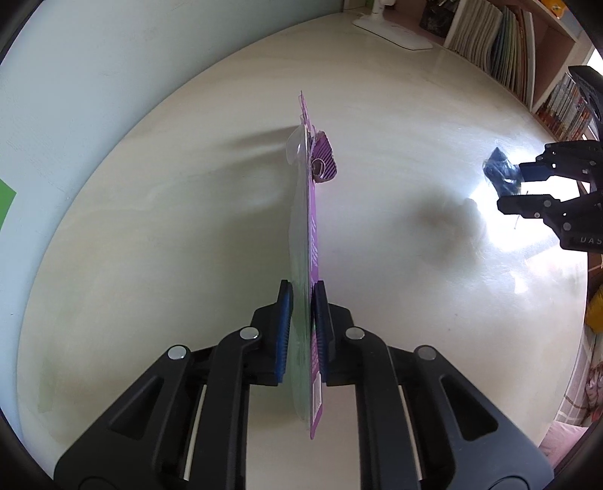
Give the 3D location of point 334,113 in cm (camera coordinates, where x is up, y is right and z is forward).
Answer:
(11.5, 3.0, 19.5)

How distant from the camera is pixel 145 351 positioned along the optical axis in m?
0.12

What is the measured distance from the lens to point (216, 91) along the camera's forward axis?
0.682 feet

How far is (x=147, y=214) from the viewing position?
0.16 metres

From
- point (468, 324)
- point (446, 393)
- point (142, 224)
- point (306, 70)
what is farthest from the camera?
point (306, 70)

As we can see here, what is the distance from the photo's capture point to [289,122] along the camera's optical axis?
189 mm

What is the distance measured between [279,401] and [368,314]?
7.8cm

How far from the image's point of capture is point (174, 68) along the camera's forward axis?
0.20 meters

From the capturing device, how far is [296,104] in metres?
0.20

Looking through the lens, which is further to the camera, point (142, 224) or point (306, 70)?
point (306, 70)

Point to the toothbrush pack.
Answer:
[312,234]

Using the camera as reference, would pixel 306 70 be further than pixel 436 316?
Yes

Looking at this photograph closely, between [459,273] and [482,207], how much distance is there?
2.98 inches

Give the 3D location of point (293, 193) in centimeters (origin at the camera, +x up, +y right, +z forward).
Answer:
(3.0, -0.7, 16.3)

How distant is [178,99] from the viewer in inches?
8.07

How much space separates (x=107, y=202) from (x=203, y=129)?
0.12m

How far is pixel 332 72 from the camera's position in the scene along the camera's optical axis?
22.3 centimetres

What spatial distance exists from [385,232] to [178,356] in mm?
143
